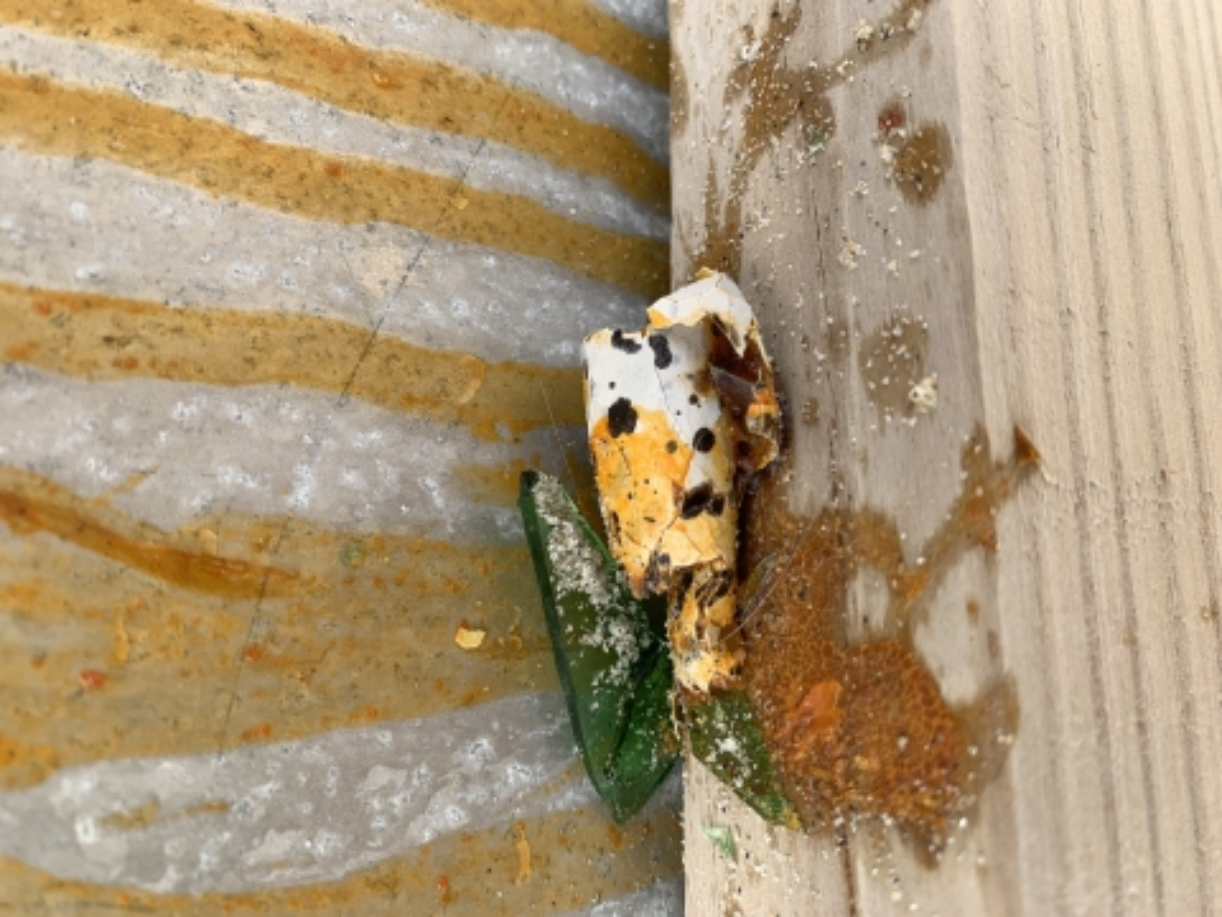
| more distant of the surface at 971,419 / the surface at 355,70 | the surface at 355,70 |
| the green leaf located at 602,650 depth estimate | 184 millimeters |
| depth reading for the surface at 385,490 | 177 millimeters |
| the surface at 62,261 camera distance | 164 millimeters |
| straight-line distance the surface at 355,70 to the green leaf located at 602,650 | 68 millimeters |
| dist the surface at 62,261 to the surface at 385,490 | 39 millimeters |
